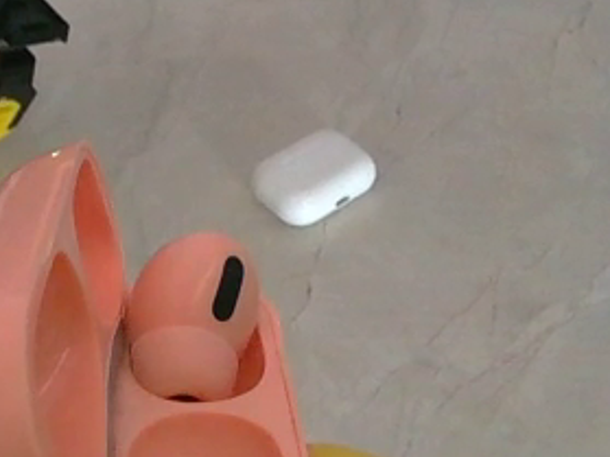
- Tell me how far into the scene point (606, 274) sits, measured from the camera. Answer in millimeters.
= 410
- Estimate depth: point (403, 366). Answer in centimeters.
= 37.8
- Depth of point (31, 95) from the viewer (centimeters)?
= 43.4
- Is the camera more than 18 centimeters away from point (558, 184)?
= yes
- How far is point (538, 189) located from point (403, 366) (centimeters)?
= 13.0
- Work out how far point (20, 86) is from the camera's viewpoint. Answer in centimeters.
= 42.4
